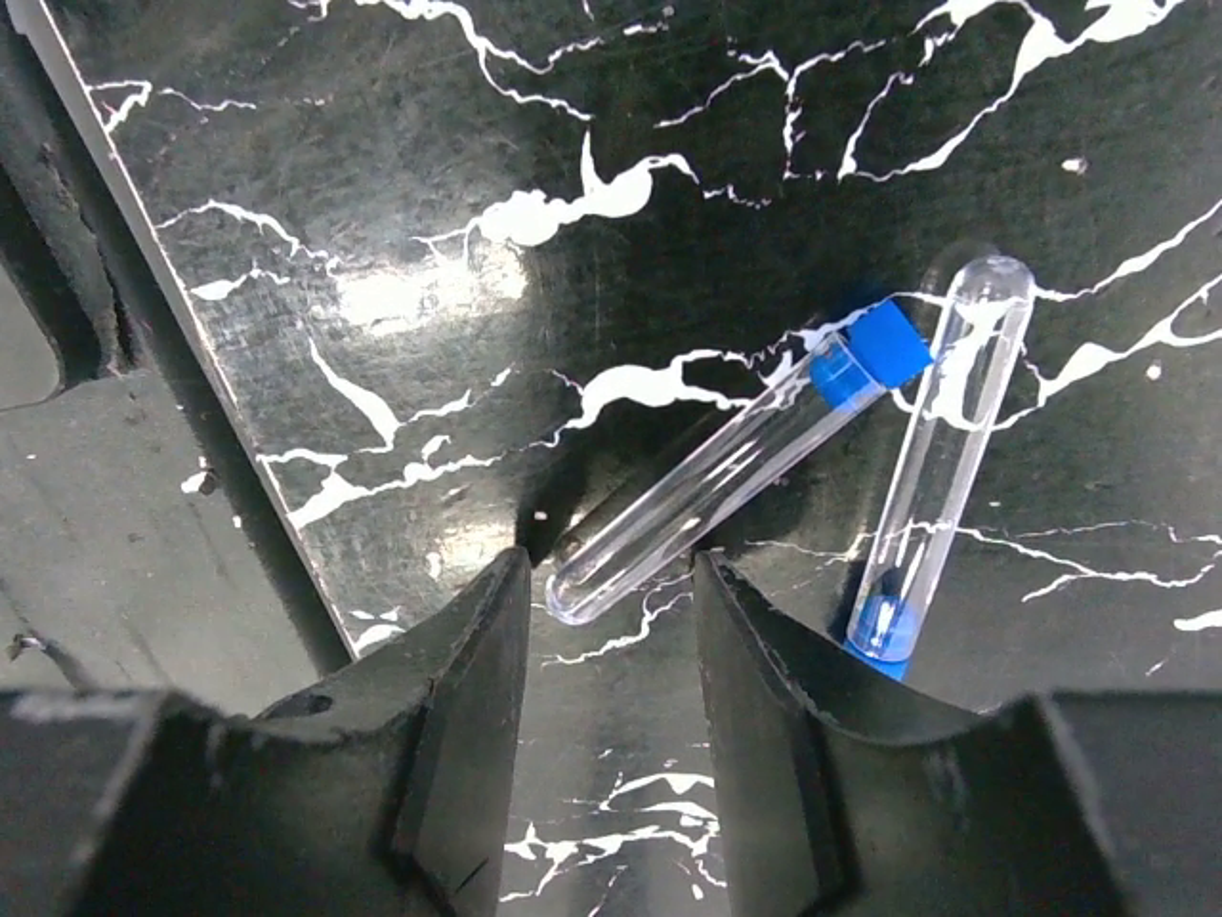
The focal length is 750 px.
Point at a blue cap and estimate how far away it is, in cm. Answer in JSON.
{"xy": [884, 342], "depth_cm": 11.7}
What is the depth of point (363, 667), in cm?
8.7
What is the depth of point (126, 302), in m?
0.131
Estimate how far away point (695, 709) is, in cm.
17.1
